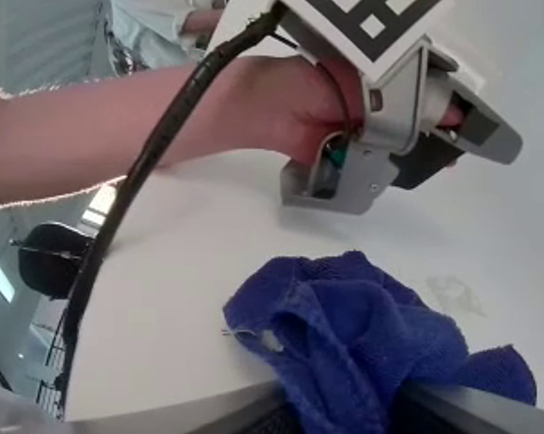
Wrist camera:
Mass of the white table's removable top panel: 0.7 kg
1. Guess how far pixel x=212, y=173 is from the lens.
0.240 m, roughly.
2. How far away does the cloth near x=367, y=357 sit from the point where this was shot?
I'd estimate 0.083 m.
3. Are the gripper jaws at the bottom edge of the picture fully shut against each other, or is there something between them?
They are not fully shut against each other, as there is blue fabric between them.
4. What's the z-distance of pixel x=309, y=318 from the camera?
Pixel x=309, y=318 sits about 0.093 m away.
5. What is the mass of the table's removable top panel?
The removable top panel has a mass of 0.7 kg.
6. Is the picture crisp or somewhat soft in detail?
The picture is somewhat soft, with fine details blurred.
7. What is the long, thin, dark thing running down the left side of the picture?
It is a black cable.
